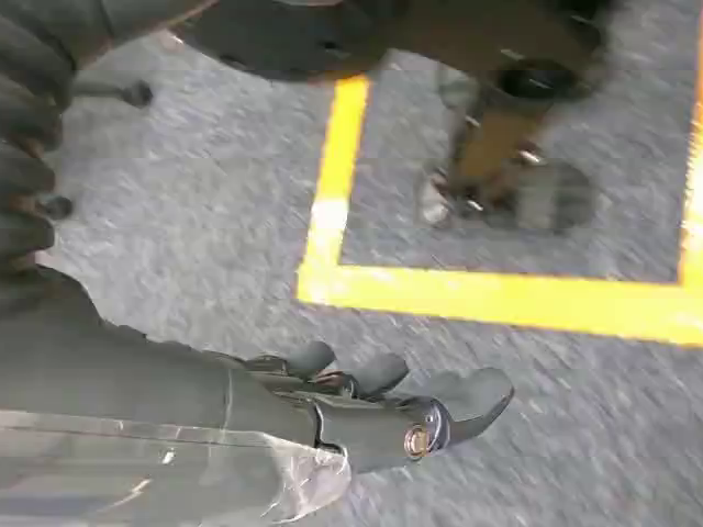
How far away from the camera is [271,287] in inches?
27.66

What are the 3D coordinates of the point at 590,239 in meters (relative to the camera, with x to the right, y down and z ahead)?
(0.265, -0.026, 0.515)

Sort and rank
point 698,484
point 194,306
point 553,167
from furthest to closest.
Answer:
point 194,306, point 553,167, point 698,484

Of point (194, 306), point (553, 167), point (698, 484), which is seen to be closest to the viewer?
point (698, 484)

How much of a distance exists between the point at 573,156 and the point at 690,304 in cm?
20.2

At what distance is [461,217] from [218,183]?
1.363ft

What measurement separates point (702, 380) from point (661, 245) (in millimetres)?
139

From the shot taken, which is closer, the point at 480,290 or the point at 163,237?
the point at 480,290

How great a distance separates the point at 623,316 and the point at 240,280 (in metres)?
0.518

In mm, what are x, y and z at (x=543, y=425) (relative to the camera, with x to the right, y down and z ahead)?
(207, 175, 502)

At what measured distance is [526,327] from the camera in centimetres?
52.8

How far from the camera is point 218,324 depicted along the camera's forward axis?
735mm

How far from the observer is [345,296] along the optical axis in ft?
2.112

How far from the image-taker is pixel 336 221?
0.672m

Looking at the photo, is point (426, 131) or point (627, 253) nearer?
point (627, 253)

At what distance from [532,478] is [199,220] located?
0.613 m

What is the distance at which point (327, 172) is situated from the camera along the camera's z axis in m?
0.696

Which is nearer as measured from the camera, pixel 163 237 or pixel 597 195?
pixel 597 195

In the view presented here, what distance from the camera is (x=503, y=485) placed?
50.9 centimetres

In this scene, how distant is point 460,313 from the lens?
1.862 ft

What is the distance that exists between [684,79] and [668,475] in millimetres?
414

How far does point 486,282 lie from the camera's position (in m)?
0.559

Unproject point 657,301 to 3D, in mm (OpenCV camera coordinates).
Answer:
(314, 39, 473)
